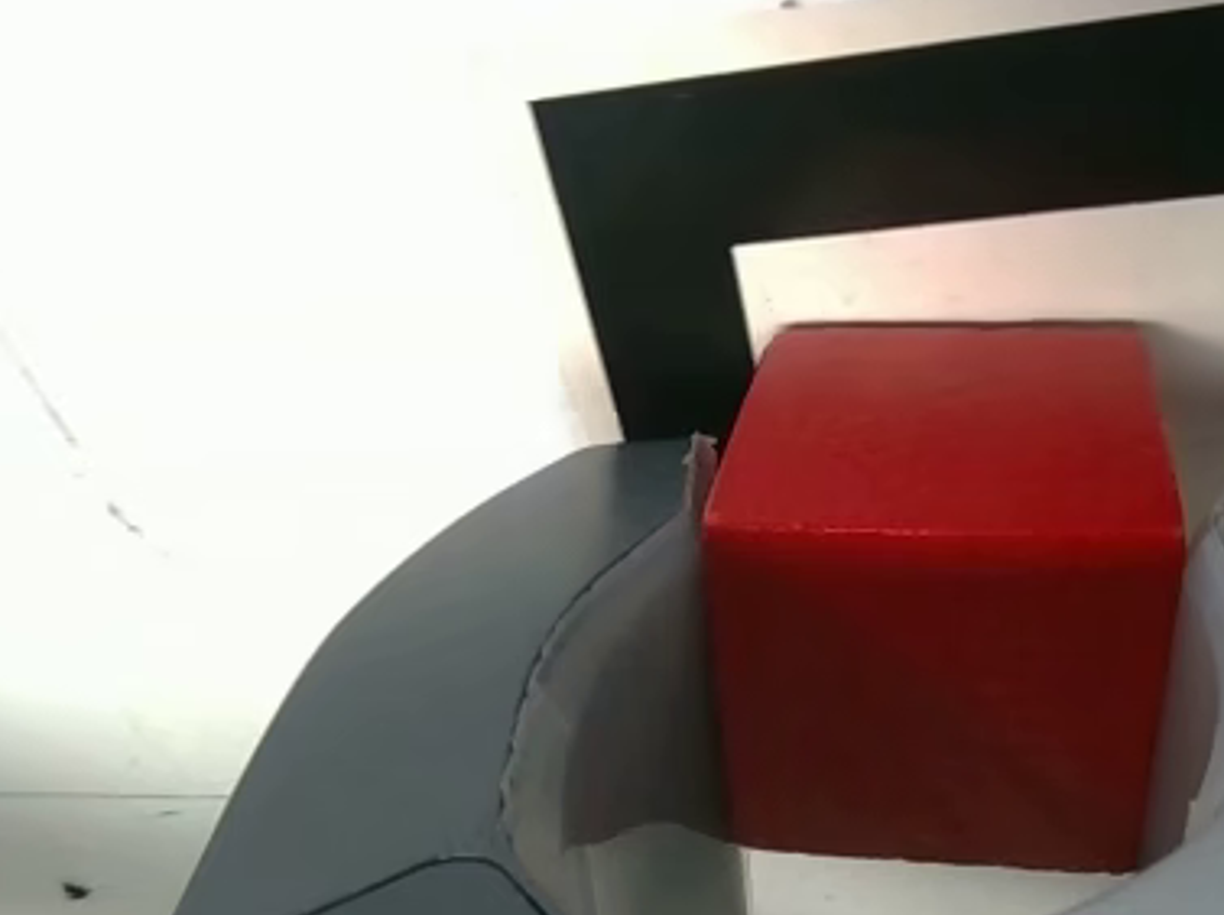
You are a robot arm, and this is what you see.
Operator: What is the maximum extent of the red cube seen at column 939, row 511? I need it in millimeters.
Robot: I make the red cube seen at column 939, row 511 about 55 mm.
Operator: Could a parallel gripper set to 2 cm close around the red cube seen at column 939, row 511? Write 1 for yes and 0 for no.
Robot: 0
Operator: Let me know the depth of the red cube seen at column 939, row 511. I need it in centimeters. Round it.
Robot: About 11 cm.
